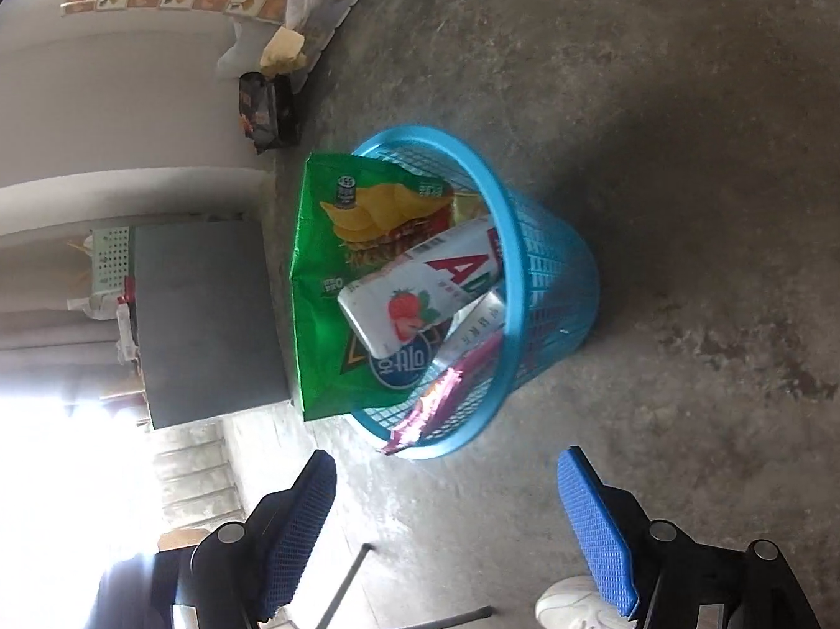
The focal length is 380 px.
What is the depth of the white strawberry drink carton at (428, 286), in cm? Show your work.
Real size ≈ 5.8 cm
Endpoints: (408, 250), (447, 320)
Apparent size = √((447 - 408)² + (320 - 250)²) = 80 px
Depth = focal length · real size / apparent size = 380 · 5.8 / 80 = 27.6 cm
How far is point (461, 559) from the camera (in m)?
0.560
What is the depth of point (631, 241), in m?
0.326
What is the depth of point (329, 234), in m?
0.270
